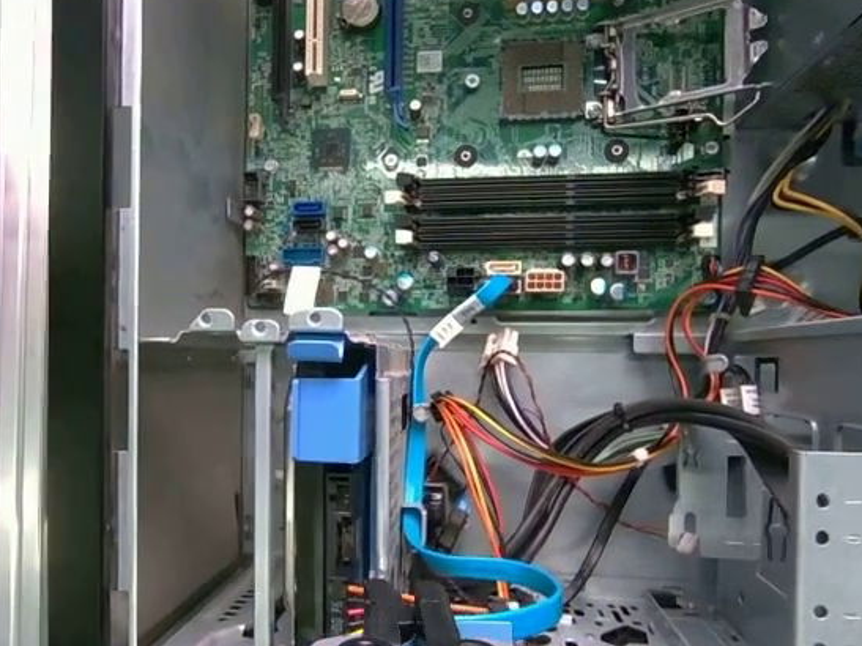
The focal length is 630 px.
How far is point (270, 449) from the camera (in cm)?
20.1
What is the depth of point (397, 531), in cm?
23.0
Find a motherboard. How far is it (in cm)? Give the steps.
Pixel: (453, 131)
Edges: (248, 145), (727, 145)
Span in pixels = 727 - 248 = 479 px
Physical span ≈ 24.4 cm
Distance from the camera = focal length × physical span / span in pixels = 630 × 24.4 / 479 = 32.1 cm
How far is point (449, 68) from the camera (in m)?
0.324
